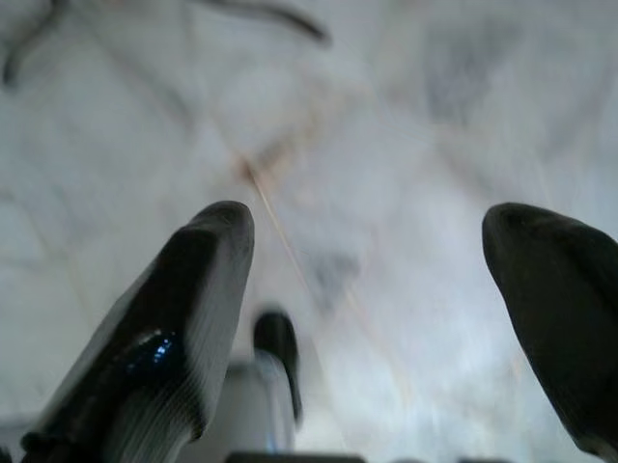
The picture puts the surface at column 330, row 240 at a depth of 67.7 cm.
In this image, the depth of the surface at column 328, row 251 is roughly 67.4 cm.
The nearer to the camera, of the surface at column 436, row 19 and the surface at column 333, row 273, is the surface at column 333, row 273.
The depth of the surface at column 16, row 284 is 75.9 cm.
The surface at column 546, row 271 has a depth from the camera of 7.3 cm.
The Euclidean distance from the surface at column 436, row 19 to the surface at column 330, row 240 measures 53.3 cm.
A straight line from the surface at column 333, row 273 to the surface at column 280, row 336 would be 13.6 cm long.
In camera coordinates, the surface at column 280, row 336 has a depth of 63.2 cm.
